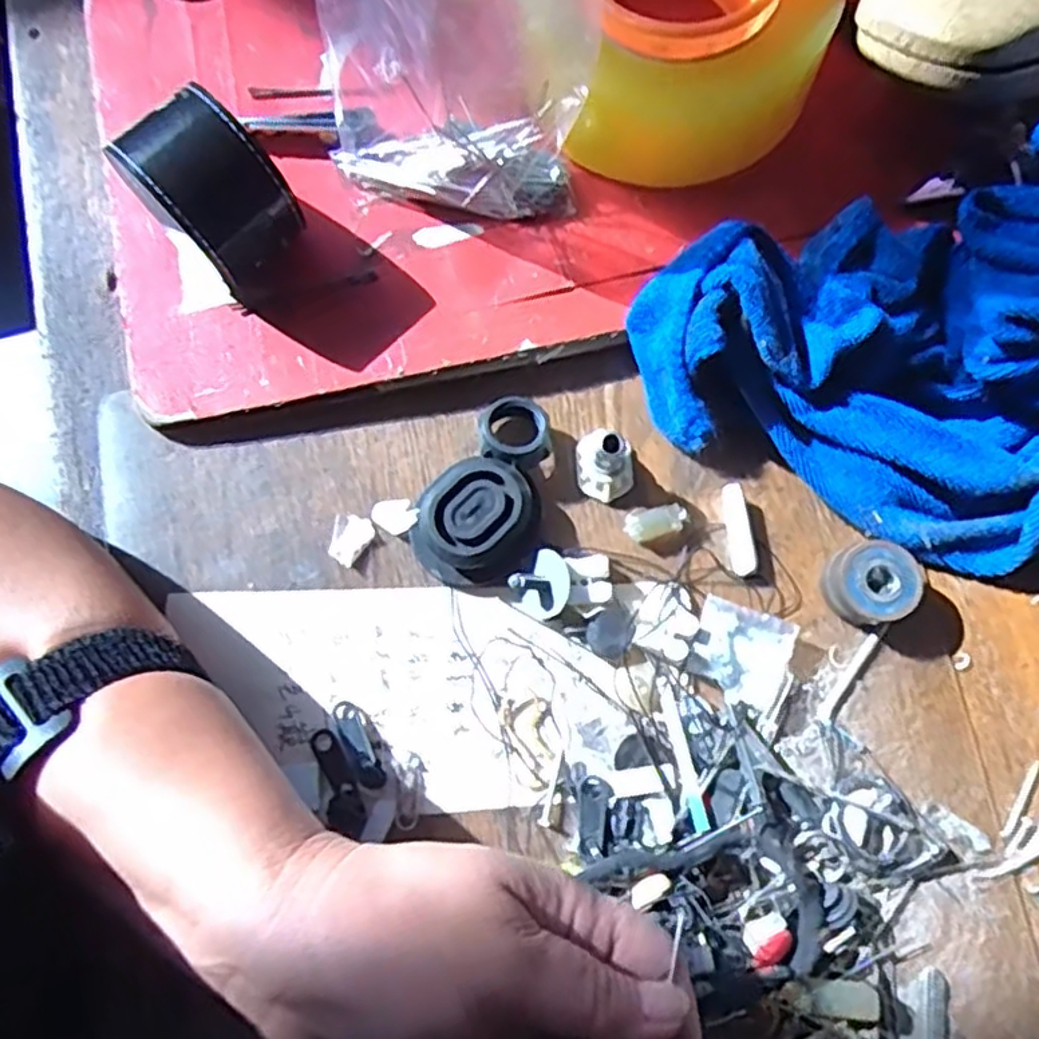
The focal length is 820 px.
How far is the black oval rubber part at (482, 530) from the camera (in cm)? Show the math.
Opposite edges: (476, 455), (476, 587)
Physical size ≈ 5.0 cm
Apparent size = 587 - 455 = 132 px
Depth = focal length × physical size / apparent size = 820 × 5.0 / 132 = 31.1 cm
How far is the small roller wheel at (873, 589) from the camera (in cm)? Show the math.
Opposite edges: (821, 584), (926, 584)
Physical size ≈ 3.9 cm
Apparent size = 926 - 821 = 105 px
Depth = focal length × physical size / apparent size = 820 × 3.9 / 105 = 30.5 cm
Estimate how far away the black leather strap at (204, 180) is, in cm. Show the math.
Opposite edges: (116, 138), (256, 299)
Physical size ≈ 8.1 cm
Apparent size = √((256 - 116)² + (299 - 138)²) = 213 px
Depth = focal length × physical size / apparent size = 820 × 8.1 / 213 = 31.2 cm
